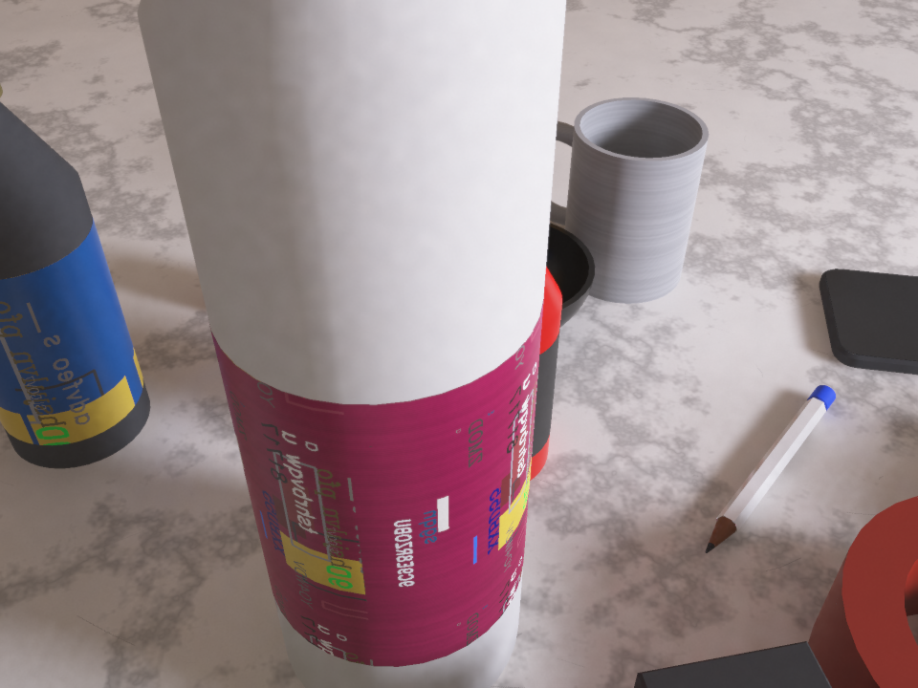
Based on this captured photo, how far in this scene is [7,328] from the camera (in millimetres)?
345

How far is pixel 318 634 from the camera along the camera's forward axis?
0.927 ft

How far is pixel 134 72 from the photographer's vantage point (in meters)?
0.70

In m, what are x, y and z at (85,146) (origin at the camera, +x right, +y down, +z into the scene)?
(-0.251, -0.133, 0.613)

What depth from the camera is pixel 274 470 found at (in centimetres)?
23.6

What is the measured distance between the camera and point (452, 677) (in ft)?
0.98

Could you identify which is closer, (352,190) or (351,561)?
(352,190)

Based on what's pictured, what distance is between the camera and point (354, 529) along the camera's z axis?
0.785 ft

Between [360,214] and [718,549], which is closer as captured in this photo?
[360,214]

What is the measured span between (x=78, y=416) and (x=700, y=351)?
0.29 m

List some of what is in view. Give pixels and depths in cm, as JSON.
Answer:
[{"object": "mug", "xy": [633, 193], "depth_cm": 44.1}]

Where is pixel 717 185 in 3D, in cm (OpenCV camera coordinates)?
(16.3, -10.0, 57.4)

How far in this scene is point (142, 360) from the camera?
1.479ft

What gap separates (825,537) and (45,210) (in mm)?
326

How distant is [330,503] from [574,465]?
0.608 feet

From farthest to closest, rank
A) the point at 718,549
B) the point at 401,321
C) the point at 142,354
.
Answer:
the point at 142,354 > the point at 718,549 > the point at 401,321

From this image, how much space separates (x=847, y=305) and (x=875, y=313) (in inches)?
0.54

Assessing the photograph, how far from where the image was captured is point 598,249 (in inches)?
18.46
